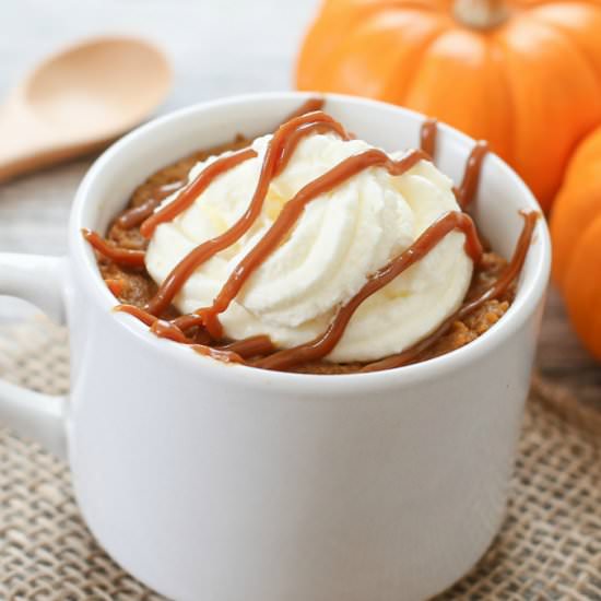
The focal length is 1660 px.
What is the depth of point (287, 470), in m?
0.282
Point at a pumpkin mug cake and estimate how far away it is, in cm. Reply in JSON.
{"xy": [309, 252], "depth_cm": 29.1}
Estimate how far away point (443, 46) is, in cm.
41.1
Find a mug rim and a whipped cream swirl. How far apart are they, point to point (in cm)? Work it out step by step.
Mug rim: at (285, 377), depth ~ 27.2 cm
Whipped cream swirl: at (322, 251), depth ~ 28.8 cm
Gap across the image ~ 2.2 cm
Depth gap = 28.8 - 27.2 = 1.6 cm
Total distance = sqrt(gap across the image**2 + depth gap**2) = sqrt(2.2**2 + 1.6**2) = 2.7 cm
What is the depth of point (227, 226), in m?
0.301
